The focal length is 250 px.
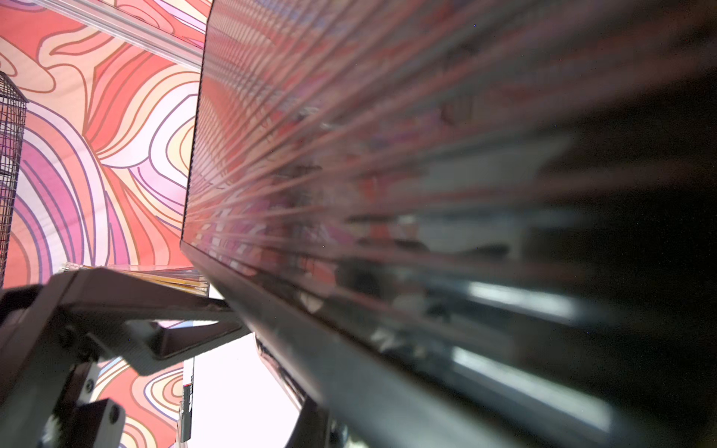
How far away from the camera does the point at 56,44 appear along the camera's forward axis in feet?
1.479

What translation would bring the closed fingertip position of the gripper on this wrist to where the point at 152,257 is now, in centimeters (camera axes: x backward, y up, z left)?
(-43.8, -1.5, 41.7)

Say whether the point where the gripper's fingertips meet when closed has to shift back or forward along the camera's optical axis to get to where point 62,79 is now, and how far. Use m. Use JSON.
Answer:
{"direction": "forward", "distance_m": 0.354}

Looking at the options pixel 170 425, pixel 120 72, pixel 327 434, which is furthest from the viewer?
pixel 170 425

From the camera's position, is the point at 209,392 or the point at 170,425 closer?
the point at 209,392

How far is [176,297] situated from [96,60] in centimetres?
62.5

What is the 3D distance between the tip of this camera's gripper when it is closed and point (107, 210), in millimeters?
619

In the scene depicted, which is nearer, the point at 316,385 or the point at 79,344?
the point at 316,385

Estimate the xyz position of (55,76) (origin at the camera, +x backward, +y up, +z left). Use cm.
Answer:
(-44.4, 24.5, 52.0)

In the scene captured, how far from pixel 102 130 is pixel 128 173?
8.2cm

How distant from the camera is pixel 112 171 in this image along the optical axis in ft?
1.627

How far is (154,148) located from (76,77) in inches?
6.04

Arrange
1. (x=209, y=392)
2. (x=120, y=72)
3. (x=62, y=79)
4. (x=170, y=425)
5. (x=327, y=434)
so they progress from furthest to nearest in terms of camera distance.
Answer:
(x=170, y=425) → (x=120, y=72) → (x=62, y=79) → (x=209, y=392) → (x=327, y=434)

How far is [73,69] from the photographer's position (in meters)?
0.459

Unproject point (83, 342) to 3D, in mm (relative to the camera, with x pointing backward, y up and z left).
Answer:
(-117, -52, 124)

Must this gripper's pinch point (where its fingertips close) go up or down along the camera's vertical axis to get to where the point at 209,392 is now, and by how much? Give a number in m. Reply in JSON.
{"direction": "down", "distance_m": 0.164}

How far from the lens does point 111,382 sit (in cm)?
49.8

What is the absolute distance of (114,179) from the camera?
0.498 meters

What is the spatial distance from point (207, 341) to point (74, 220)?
0.529 meters

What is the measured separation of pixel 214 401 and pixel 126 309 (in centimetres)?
27.9

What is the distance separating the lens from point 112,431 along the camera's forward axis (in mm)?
121

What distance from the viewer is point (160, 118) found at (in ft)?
1.793

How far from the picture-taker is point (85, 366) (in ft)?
0.401

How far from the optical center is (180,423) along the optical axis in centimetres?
45.4

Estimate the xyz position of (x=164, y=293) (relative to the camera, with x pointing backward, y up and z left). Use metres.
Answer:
(-0.127, -0.033, 0.092)

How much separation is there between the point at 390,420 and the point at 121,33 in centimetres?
76.2

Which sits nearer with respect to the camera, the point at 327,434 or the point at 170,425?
the point at 327,434
